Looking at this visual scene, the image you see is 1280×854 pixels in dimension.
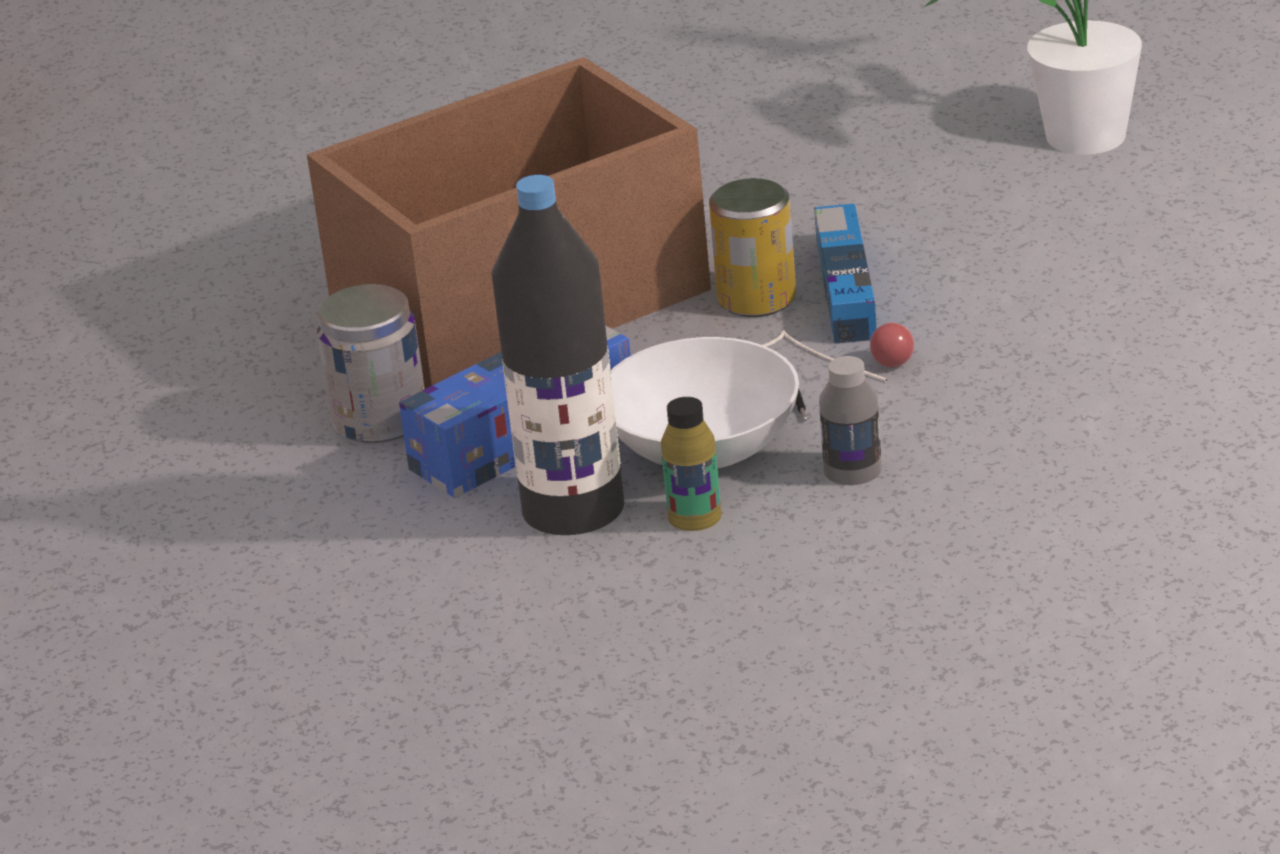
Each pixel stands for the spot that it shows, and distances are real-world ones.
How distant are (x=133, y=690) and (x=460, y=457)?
1.185 ft

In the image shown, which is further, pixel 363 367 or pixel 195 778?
pixel 363 367

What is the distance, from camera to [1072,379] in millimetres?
2895

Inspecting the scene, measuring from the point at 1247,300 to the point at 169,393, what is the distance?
0.988 m

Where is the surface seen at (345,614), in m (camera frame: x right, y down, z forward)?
(-0.241, 0.154, 2.687)

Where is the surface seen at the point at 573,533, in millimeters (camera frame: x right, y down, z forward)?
(-56, 89, 2755)

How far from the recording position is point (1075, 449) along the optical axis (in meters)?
2.800

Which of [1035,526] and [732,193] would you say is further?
[732,193]

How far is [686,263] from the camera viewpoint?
3.055m

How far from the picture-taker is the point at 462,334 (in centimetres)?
294.9

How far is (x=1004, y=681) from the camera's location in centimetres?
253.3

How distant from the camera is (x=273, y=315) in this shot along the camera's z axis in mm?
3116

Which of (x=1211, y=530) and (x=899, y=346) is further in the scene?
(x=899, y=346)

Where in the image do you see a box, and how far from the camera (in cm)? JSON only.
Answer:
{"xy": [845, 273], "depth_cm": 300.5}

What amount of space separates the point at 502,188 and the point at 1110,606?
32.50 inches

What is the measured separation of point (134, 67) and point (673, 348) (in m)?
0.980

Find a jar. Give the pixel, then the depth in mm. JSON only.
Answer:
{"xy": [368, 360], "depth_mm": 2854}

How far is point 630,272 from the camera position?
3.024 meters

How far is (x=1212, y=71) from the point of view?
337.6cm
